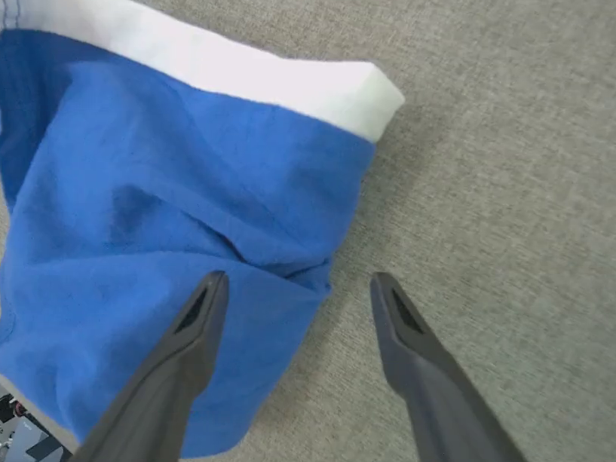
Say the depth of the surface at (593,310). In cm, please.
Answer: 13 cm
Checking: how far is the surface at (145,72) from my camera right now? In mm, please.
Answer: 151 mm
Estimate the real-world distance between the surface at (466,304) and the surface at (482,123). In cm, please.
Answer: 7 cm
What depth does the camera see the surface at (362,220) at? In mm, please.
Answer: 154 mm
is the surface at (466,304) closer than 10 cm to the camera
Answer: no
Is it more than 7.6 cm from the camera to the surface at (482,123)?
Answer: yes
